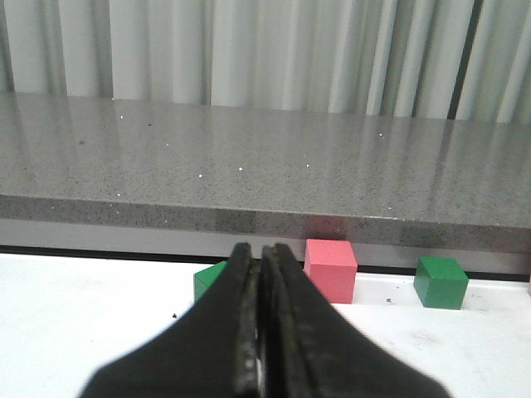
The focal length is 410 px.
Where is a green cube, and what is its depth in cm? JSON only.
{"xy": [441, 281], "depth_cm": 52.2}
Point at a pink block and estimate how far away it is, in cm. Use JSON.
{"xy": [330, 265], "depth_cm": 51.3}
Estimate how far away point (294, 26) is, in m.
1.063
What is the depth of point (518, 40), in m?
1.075
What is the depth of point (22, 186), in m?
0.596
